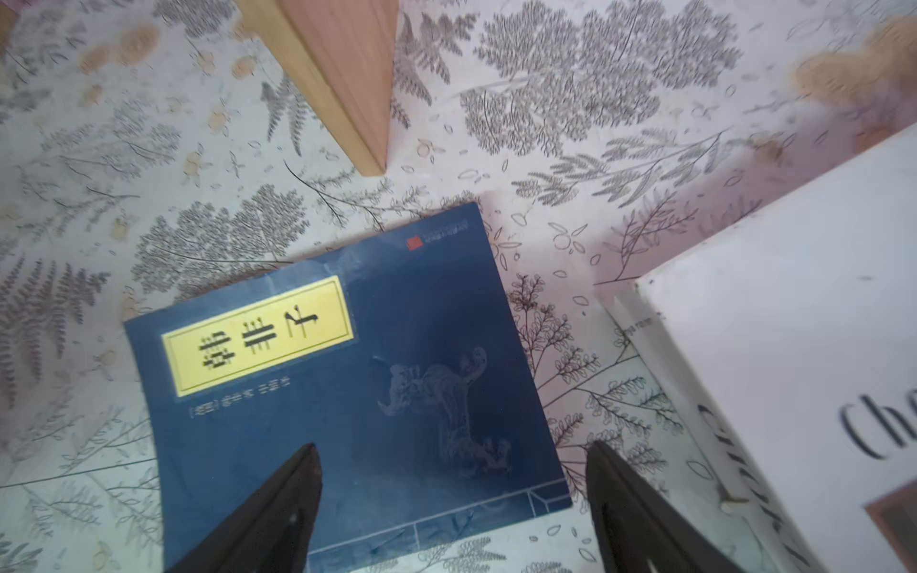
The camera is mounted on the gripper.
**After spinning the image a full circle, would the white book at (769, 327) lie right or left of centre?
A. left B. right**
B. right

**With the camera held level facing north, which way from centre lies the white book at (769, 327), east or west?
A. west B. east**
B. east

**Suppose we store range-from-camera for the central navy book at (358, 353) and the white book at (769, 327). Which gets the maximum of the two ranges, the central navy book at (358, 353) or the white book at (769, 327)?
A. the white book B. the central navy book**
B. the central navy book

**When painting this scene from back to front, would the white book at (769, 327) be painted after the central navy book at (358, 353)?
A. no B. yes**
B. yes

